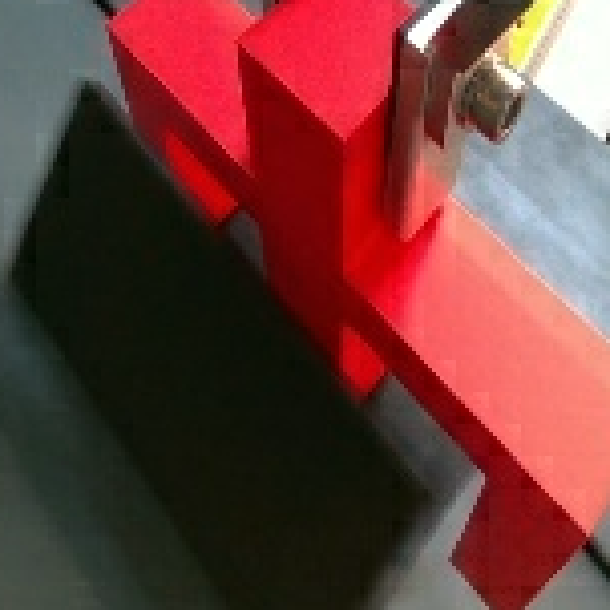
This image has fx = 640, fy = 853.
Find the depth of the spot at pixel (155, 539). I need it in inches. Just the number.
5.8
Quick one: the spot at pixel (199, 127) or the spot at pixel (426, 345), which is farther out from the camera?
spot at pixel (199, 127)
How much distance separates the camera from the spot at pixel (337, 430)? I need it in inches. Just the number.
5.2
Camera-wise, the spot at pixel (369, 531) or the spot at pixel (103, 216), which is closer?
spot at pixel (369, 531)
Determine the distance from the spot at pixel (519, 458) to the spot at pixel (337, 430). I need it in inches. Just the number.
1.4
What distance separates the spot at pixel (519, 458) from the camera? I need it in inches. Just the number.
4.8
